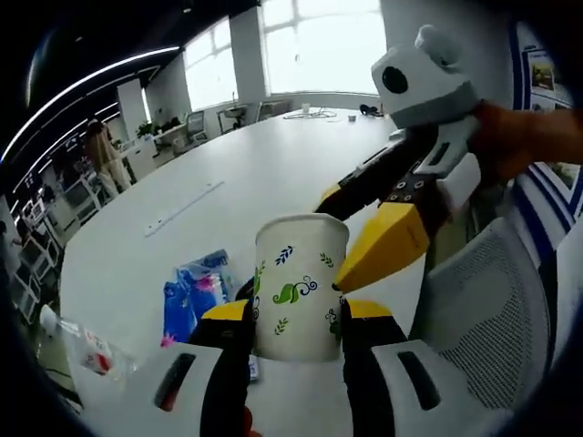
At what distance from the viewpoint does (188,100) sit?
11.301 feet

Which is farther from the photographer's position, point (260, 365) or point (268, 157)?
point (268, 157)

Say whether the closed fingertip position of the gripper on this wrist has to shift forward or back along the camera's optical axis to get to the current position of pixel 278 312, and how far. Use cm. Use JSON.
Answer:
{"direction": "back", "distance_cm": 4.1}

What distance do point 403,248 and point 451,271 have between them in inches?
8.23

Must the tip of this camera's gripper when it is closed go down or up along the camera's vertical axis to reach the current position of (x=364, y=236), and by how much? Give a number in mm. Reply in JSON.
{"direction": "up", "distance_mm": 41}

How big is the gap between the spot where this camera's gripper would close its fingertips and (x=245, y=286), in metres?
0.149

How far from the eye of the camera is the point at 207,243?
1.143 feet

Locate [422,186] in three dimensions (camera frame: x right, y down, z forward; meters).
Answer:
(0.060, -0.015, 0.078)

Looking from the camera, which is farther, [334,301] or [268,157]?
[268,157]

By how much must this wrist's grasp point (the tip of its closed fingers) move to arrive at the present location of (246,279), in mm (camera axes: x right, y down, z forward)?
(-77, 47, 155)

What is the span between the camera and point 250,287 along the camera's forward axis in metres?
0.244

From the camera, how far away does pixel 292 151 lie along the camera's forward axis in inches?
27.63

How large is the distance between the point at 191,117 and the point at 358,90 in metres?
2.581

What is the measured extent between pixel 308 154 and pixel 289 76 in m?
2.329

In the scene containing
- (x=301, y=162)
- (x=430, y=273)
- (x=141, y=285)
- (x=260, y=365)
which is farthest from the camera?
(x=301, y=162)

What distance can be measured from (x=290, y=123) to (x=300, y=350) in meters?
1.286

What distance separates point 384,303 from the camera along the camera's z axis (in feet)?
0.737

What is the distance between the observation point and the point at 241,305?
3.74 inches

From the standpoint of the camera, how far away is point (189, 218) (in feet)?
1.391

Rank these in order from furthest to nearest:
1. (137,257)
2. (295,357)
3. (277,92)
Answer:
(277,92)
(137,257)
(295,357)

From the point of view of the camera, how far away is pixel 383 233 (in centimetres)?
7.7

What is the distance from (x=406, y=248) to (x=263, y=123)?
143.1 centimetres

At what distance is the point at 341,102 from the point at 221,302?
8.099 feet

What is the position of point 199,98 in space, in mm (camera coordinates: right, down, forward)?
(-2156, -2613, 3253)

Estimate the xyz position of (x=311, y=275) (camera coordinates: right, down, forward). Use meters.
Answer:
(0.007, 0.028, 0.089)

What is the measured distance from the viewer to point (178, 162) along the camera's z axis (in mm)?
828

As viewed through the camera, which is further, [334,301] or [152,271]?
[152,271]
